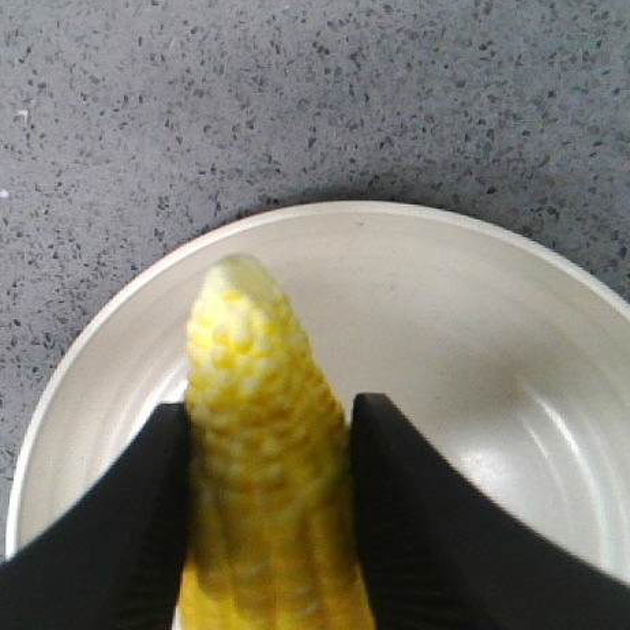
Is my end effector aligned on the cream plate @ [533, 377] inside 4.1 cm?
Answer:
No
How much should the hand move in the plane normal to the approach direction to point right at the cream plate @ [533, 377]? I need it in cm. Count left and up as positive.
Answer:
[-7.5, -2.3]
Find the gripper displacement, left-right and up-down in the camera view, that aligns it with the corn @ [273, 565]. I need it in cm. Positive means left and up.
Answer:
[0.0, -0.5]
